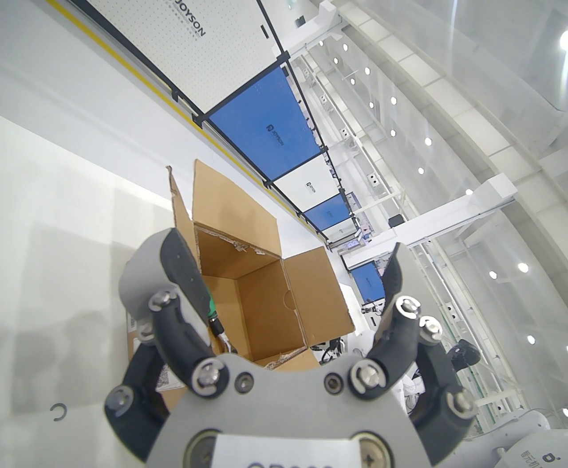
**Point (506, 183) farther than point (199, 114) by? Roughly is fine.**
141 centimeters.

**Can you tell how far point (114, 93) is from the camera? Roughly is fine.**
135 centimeters.

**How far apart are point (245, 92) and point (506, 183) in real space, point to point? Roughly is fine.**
474 centimeters.

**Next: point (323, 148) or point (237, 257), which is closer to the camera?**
Point (237, 257).

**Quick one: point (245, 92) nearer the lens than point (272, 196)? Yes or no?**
Yes.

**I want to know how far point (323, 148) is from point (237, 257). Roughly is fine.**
306 centimeters.

